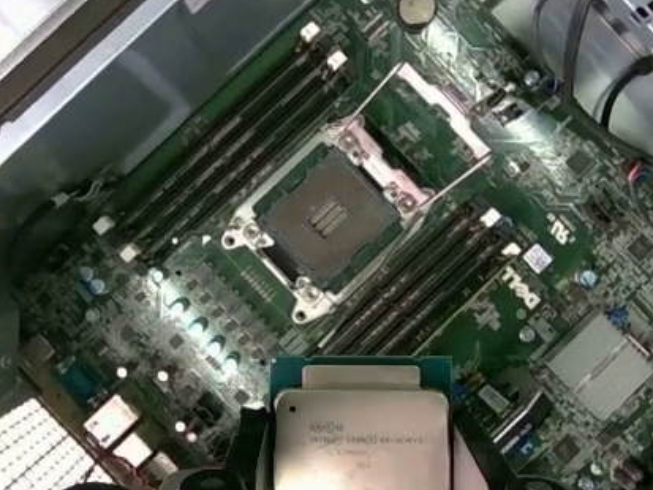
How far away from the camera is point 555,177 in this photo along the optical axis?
1.123 feet

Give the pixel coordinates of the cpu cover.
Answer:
(430, 113)

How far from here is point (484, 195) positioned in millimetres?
342

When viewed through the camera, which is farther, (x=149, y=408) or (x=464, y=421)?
(x=149, y=408)

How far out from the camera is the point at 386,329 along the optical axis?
339 mm

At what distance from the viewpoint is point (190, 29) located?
0.24 m

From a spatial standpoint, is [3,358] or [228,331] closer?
[3,358]

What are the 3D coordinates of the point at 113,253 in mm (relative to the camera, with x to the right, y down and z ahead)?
(-115, 5, 338)

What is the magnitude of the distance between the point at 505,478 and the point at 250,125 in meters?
0.25

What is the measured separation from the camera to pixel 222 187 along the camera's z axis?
337mm

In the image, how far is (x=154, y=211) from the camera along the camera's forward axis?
0.34 metres

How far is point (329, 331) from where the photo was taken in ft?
1.11

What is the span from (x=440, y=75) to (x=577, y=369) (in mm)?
175

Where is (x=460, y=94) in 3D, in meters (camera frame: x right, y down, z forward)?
(0.074, -0.083, 0.340)

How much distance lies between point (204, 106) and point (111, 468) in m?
0.19

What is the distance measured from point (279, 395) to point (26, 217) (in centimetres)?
18.3

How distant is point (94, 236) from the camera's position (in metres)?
0.34
